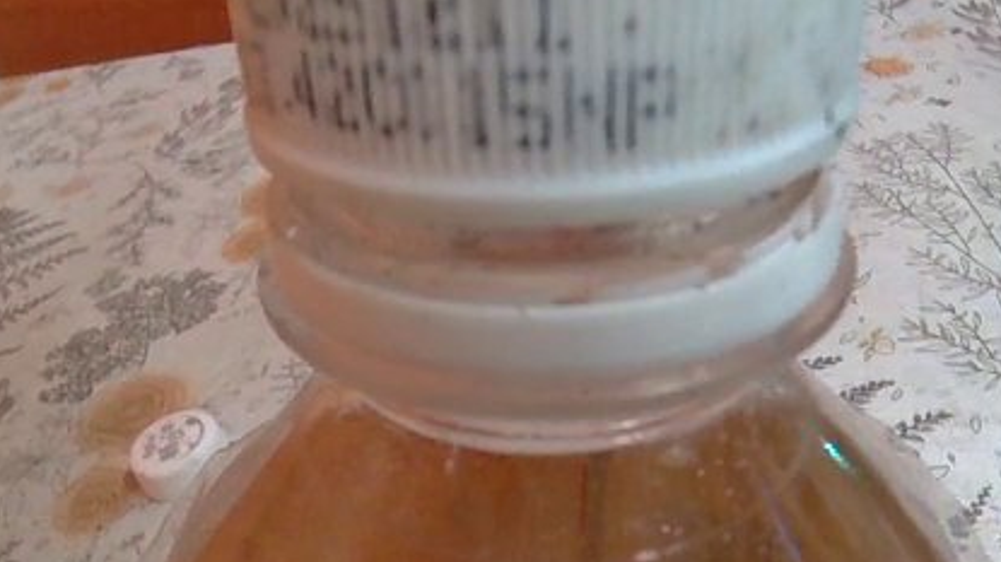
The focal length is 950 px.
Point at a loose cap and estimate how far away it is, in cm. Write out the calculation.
Position in the image: (174, 452)
Endpoints: (141, 485), (207, 412)
Span in pixels = √((207 − 141)² + (485 − 412)²) = 98 px
Real span ≈ 3.1 cm
Distance = focal length × real span ÷ span in pixels = 950 × 3.1 ÷ 98 = 30.1 cm
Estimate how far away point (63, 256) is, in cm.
42.6
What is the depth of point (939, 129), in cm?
37.2
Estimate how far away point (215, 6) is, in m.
0.634
